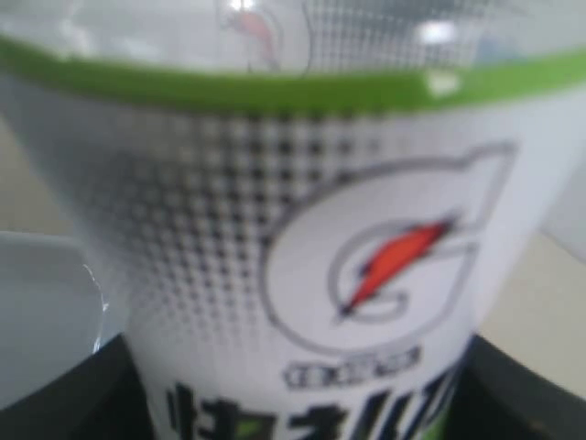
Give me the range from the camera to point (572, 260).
about 33.1 cm
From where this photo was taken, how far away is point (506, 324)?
about 25.5 cm
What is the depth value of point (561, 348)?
about 25.2 cm
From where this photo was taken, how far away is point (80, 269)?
about 19.6 cm
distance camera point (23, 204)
about 22.1 cm
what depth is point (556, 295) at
about 29.1 cm
